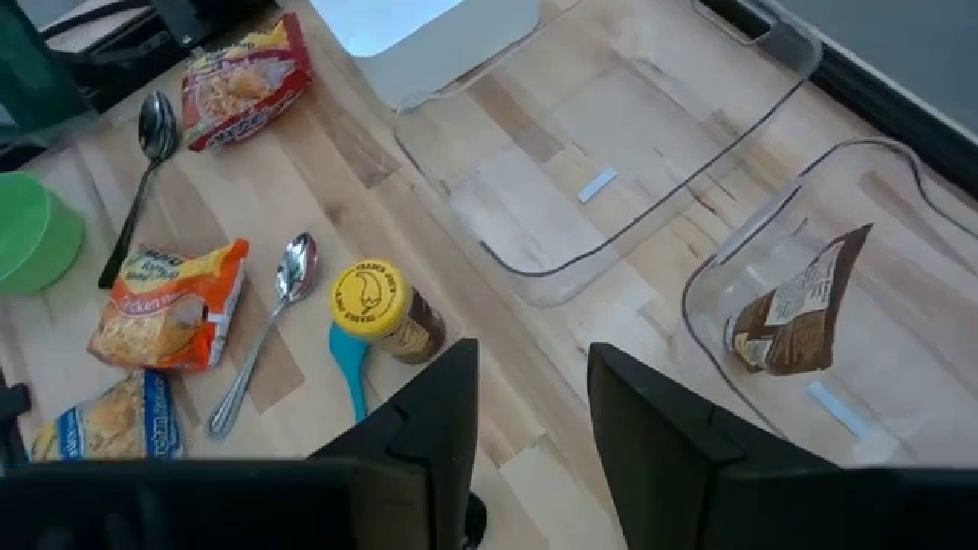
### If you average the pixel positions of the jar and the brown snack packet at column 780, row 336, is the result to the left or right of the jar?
right

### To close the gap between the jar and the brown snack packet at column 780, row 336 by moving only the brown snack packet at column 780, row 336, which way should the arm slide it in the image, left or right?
left

